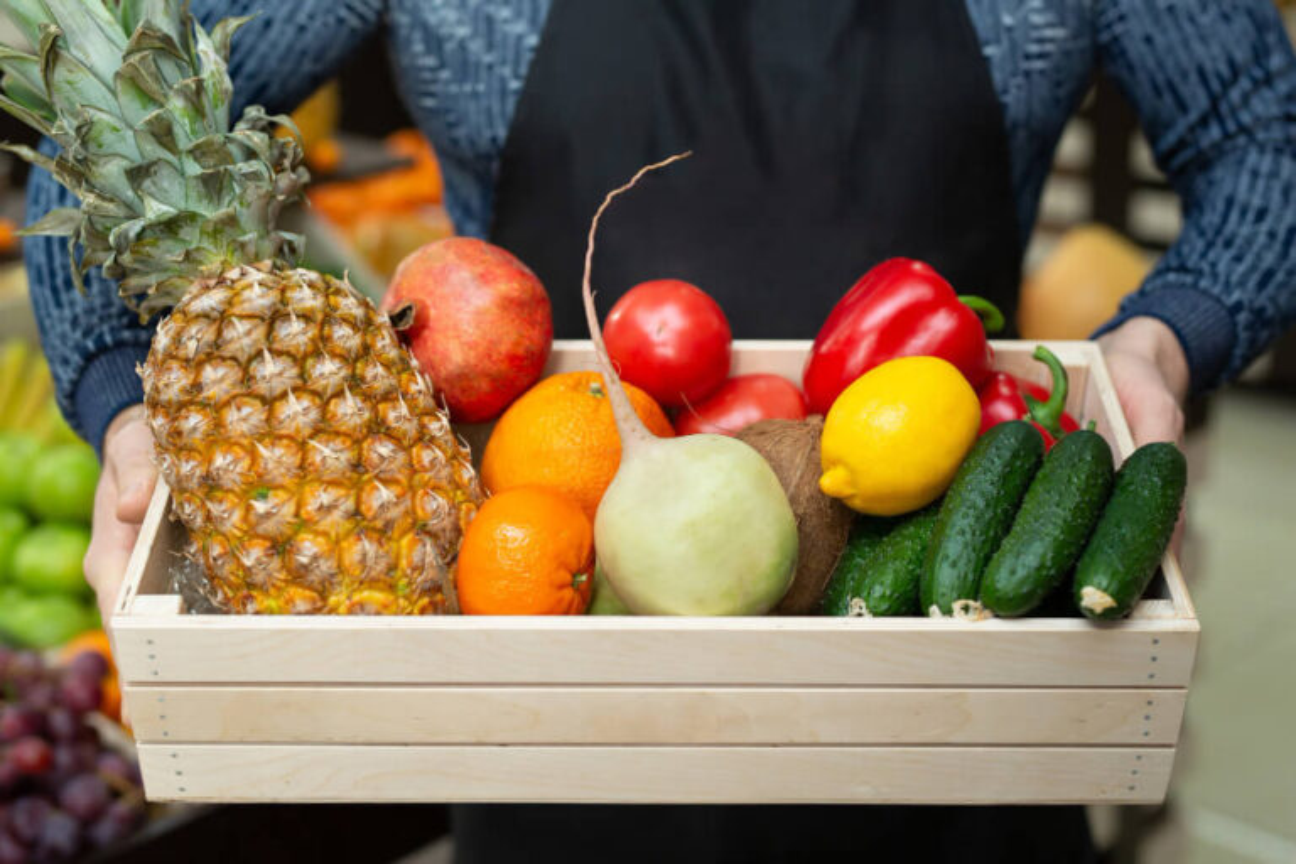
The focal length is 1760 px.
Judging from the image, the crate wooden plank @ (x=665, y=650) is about 45.3 centimeters long.
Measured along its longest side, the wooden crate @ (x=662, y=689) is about 45.5 centimeters.
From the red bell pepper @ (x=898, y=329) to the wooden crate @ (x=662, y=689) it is 22.9 centimeters.
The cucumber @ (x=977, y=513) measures 3.0 centimeters across.
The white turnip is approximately 8.0 centimeters in width.
